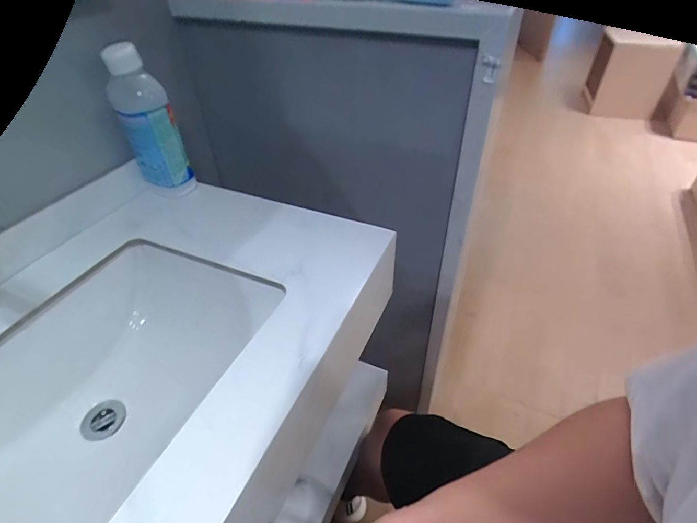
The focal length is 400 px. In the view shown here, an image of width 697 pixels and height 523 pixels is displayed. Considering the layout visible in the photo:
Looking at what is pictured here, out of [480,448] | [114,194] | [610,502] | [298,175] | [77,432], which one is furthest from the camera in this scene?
[298,175]

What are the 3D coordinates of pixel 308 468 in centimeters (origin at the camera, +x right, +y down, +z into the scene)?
(-7.8, 39.7, 76.8)

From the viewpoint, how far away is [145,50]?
2.596 feet

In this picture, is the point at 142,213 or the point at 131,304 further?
the point at 142,213

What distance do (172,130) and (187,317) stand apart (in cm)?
31.9

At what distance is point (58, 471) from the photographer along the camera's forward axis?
52.3 cm

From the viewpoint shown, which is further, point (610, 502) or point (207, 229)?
point (207, 229)

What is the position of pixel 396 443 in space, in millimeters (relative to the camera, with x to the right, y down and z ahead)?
(79, 299, 658)

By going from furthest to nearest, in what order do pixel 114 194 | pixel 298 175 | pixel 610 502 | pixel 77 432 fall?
pixel 298 175
pixel 114 194
pixel 77 432
pixel 610 502

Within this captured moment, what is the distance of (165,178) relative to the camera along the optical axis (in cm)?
71.1

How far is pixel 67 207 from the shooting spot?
2.151 ft

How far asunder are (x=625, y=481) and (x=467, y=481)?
0.135m

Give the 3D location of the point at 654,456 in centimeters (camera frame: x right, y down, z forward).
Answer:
(23.8, 15.2, 31.1)

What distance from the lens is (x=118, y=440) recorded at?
1.859 feet

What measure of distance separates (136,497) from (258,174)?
73.1 centimetres

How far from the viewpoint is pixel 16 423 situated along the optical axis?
53.5cm

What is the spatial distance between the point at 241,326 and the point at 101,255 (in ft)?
0.848

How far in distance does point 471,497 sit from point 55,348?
601mm

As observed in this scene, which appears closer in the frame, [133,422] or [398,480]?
[133,422]

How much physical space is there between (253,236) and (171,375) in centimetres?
24.8

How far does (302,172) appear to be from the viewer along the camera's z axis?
36.63 inches

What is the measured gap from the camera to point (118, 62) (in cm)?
59.4

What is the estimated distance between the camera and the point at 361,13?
2.477ft
